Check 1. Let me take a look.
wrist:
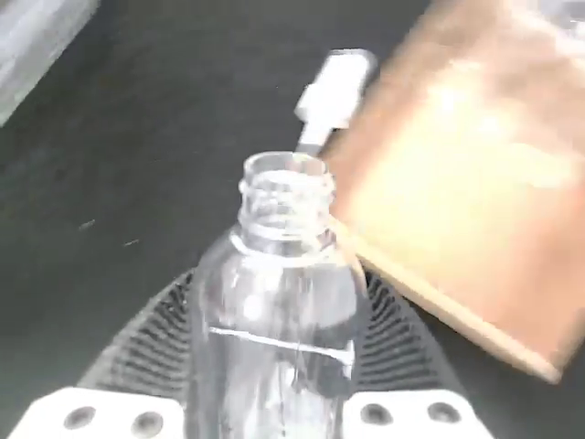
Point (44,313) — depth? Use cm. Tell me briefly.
The camera depth at point (44,313) is 22.9 cm.
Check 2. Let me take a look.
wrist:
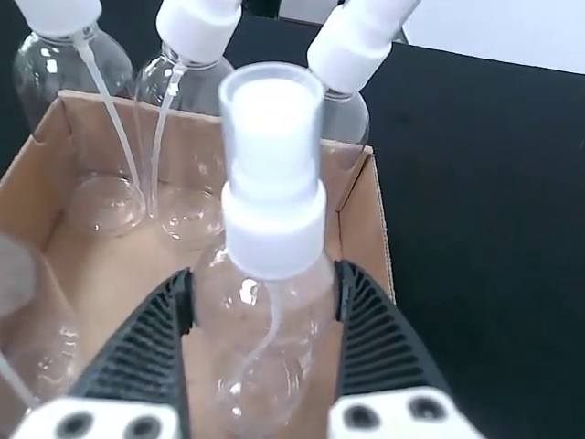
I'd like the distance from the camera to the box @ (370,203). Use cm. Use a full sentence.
The camera's distance to the box @ (370,203) comes out to 19.6 cm.
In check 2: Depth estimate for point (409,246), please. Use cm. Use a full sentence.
From where the picture was taken, point (409,246) is about 23.3 cm away.
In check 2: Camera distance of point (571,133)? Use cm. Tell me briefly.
The distance between the lens and point (571,133) is 31.1 cm.
